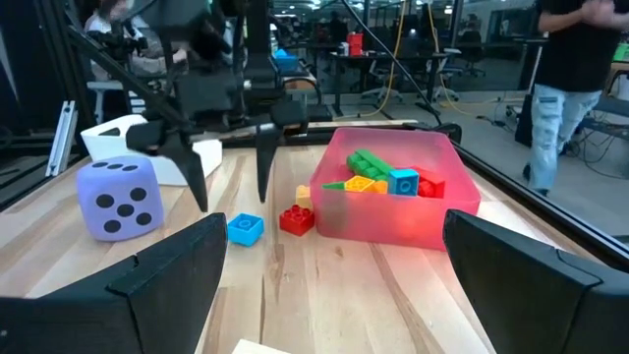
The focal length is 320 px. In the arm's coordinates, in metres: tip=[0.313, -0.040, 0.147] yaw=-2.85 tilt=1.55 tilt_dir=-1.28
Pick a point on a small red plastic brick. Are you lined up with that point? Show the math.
Small red plastic brick: pixel (296, 220)
Where the gripper would land, going straight down: below the image
Gap right in the image: about -0.035 m
Gap up in the image: about 0.241 m
Image right, in the arm's axes = (cos(yaw), sin(yaw)) = (cos(-2.85), sin(-2.85)) = (-0.958, -0.287)
Image up, in the arm's axes = (-sin(yaw), cos(yaw)) = (0.287, -0.958)
Move = gap right * image right + gap up * image up = -0.035 * (-0.958, -0.287) + 0.241 * (0.287, -0.958) = (0.103, -0.221) m
Goal = tip + move = (0.313, -0.040) + (0.103, -0.221) = (0.416, -0.261) m
Distance to move = sqrt(0.103^2 + (-0.221)^2) = 0.244 m
Lined up (within 0.02 m)? 0.244 >= 0.02, so no
